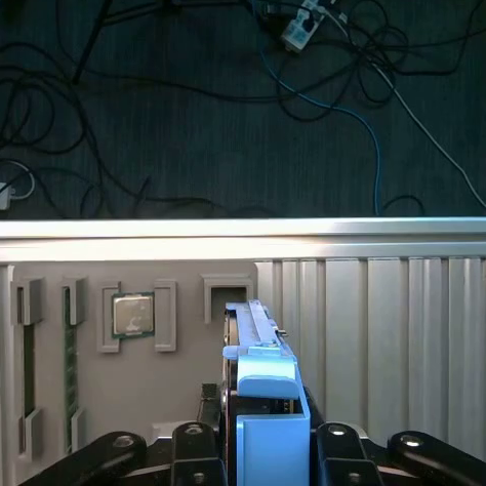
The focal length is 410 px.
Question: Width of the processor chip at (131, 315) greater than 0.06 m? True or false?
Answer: false

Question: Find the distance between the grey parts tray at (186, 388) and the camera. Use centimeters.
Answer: 35.1 cm

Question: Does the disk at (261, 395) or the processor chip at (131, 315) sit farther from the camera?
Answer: the processor chip

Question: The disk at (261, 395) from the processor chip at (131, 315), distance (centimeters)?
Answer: 24.3 cm

